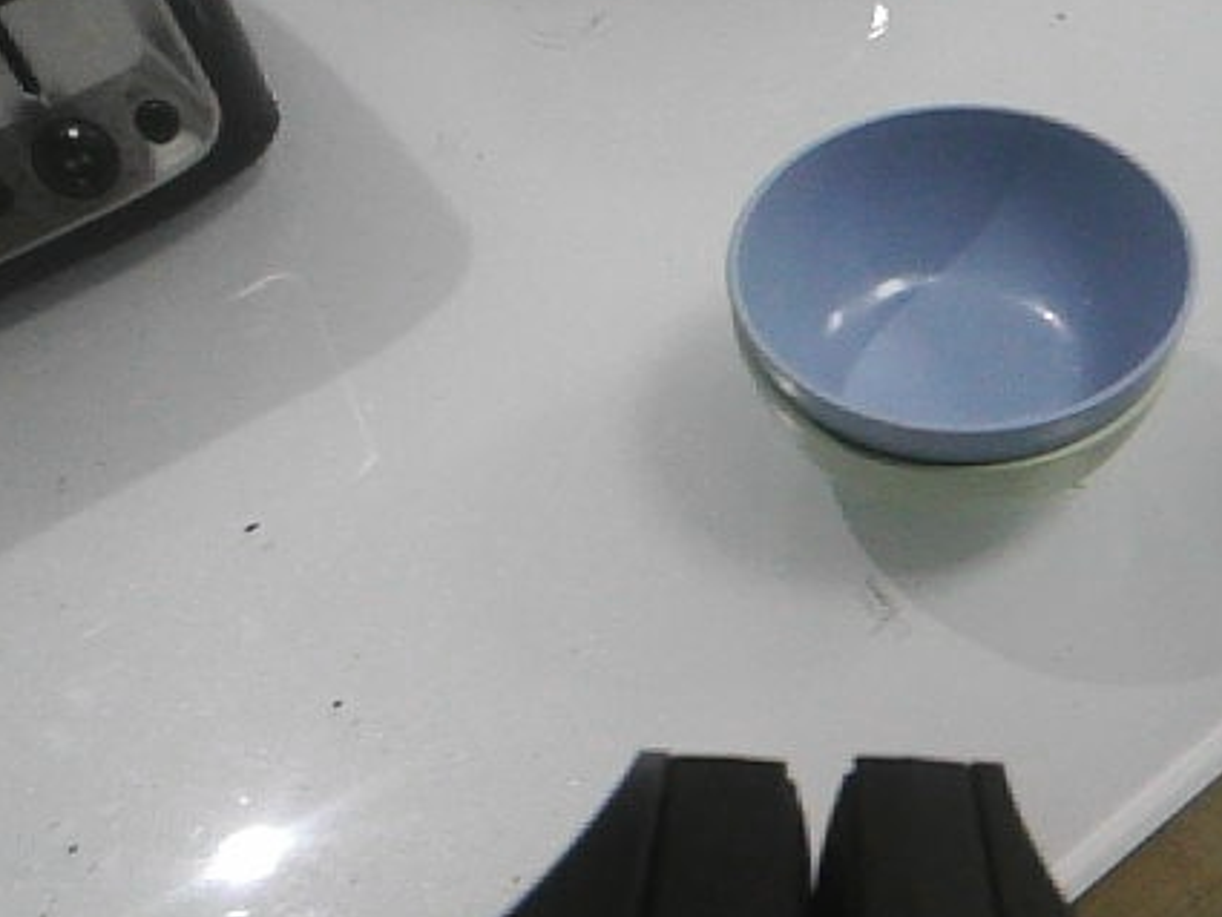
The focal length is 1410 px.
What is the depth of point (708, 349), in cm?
48.8
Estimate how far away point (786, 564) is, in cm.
43.5
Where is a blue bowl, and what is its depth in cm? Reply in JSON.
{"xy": [964, 274], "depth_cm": 46.7}
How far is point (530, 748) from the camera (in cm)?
40.3
